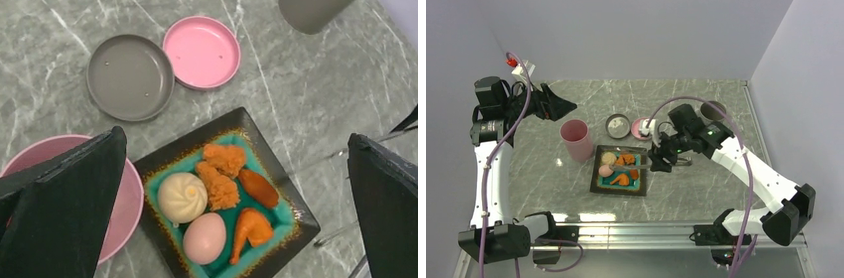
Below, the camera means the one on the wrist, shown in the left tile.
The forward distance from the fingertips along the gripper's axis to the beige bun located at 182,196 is 10.9 cm.
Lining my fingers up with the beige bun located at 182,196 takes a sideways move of 7.3 cm left.
